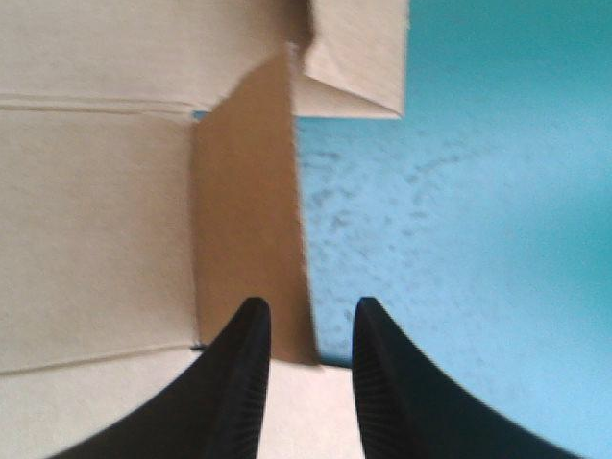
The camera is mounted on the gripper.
The photo places point (211, 439) at a depth of 6.4 cm.
The distance from the camera to point (436, 281) is 25.8 cm.
The estimated distance from point (21, 367) to point (34, 249) is 4.3 cm.
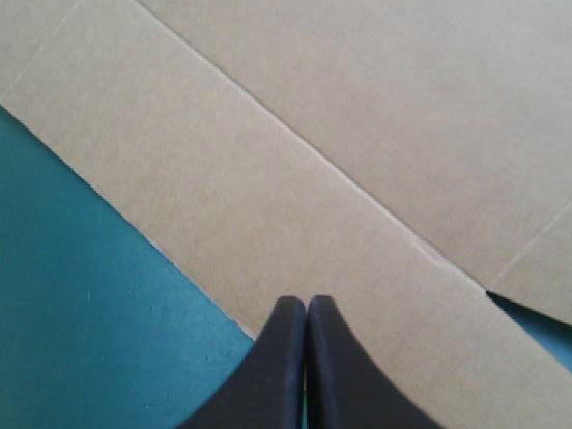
The photo places point (312, 339) at a depth of 9.9 cm.
The distance from the camera to point (41, 352) is 27.0 cm.
The estimated distance from point (558, 140) to point (312, 339) is 22.5 cm.
